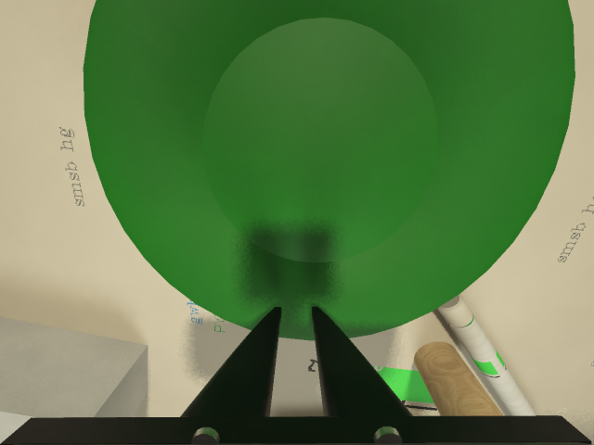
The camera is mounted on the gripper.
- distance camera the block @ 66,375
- 0.123 meters from the camera.
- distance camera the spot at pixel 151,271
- 0.129 meters, roughly.
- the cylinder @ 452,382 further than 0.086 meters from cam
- yes
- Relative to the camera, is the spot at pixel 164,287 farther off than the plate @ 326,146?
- yes
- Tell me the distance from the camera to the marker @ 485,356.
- 0.126 meters.
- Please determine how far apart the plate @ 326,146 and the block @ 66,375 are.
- Best guess: 0.178 meters.
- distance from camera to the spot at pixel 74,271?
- Close to 0.130 meters.
